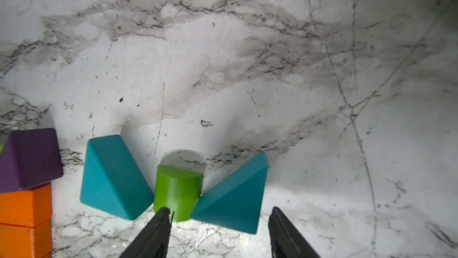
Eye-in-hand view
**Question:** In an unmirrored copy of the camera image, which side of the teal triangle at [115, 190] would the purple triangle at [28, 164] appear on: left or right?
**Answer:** left

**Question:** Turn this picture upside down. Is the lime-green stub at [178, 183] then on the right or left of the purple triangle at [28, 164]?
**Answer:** left

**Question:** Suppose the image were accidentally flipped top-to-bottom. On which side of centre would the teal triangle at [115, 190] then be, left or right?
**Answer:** left

